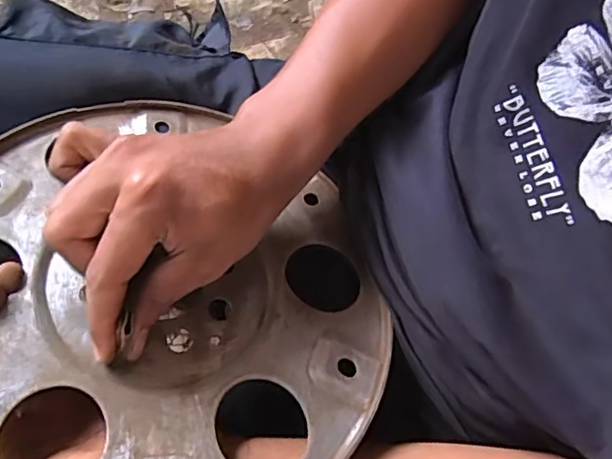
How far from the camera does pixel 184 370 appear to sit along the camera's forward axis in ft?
0.992

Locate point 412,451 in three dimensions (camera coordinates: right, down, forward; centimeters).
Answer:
(5.5, 11.7, 32.2)

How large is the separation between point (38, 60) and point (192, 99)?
109 millimetres

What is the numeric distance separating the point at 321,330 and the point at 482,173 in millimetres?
127

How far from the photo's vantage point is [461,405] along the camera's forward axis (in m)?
0.339

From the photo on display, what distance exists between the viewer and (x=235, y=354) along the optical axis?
0.315 meters

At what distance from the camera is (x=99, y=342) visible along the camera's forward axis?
0.894ft

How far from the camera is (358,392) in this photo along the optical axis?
31.6 centimetres

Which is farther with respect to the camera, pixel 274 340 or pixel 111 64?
pixel 111 64

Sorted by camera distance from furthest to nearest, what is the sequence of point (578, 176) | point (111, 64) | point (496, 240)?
point (111, 64) → point (496, 240) → point (578, 176)

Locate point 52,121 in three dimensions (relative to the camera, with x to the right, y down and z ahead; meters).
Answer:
(-0.169, -0.072, 0.356)

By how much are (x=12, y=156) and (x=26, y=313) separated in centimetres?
10.8

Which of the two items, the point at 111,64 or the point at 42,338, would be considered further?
the point at 111,64

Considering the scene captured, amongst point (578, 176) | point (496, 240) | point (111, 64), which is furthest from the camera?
point (111, 64)

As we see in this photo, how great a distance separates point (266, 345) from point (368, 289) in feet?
0.244

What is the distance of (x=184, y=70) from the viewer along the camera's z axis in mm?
407

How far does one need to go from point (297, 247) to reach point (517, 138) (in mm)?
144

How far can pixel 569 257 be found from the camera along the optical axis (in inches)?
11.44

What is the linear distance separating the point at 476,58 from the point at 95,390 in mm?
266

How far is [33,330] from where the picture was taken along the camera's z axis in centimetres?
28.4

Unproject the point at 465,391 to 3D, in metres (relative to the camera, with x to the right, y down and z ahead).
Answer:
(0.087, 0.088, 0.331)

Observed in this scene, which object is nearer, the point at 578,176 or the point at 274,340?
the point at 578,176

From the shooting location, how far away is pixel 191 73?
408 millimetres
